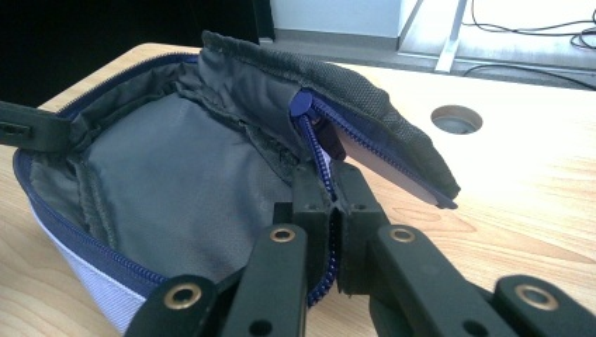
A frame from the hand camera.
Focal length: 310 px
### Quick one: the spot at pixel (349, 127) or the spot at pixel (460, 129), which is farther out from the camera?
The spot at pixel (460, 129)

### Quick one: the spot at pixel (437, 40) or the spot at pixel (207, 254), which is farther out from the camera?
The spot at pixel (437, 40)

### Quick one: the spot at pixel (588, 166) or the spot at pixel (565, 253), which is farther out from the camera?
The spot at pixel (588, 166)

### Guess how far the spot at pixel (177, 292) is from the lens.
Around 0.057 m

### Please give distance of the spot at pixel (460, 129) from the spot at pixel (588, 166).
Around 0.105 m

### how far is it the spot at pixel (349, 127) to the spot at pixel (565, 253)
Around 0.198 m

